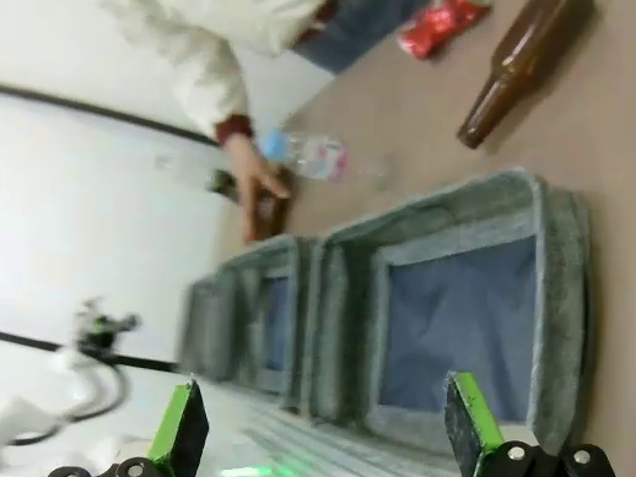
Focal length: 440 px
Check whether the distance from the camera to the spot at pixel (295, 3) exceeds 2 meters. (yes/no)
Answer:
No
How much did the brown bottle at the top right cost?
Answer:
Can't tell from the photo.
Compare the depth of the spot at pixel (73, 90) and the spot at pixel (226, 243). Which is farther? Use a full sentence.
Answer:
Between the spot at pixel (226, 243) and the spot at pixel (73, 90), the one that lies farther from the camera is the spot at pixel (73, 90).
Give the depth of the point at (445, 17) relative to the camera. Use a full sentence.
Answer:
The image puts the point at (445, 17) at a depth of 0.47 meters.
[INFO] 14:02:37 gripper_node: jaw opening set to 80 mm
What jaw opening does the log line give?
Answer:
80 mm
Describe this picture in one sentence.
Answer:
A robot gripper with green-lined fingers is above a table with grey fabric bins, brown bottles, a clear plastic bottle and a red item, while a person in a light jacket reaches toward a bottle.
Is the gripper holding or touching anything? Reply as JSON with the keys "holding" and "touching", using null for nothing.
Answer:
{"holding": null, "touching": null}
